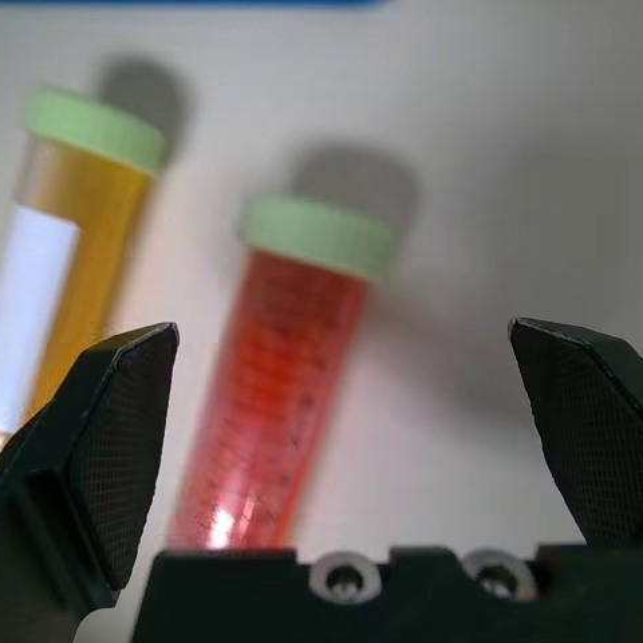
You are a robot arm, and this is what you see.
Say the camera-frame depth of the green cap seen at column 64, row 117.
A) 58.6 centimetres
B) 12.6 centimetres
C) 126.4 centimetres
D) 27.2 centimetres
B) 12.6 centimetres

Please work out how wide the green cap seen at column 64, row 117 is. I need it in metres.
0.012 metres

